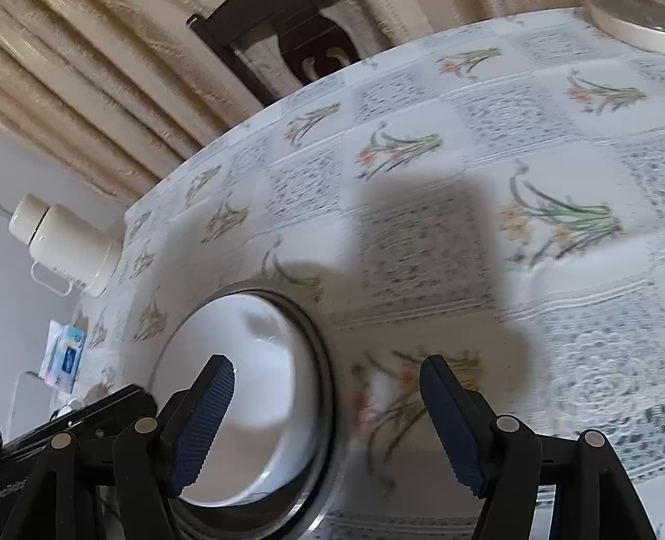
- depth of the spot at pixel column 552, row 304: 5.4 inches
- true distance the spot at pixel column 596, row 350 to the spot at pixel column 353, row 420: 5.3 inches
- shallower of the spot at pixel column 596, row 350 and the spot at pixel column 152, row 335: the spot at pixel column 596, row 350
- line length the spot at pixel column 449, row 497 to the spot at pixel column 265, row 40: 32.1 inches
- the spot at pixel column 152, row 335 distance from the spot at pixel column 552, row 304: 14.7 inches
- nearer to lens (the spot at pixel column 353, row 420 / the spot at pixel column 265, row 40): the spot at pixel column 353, row 420
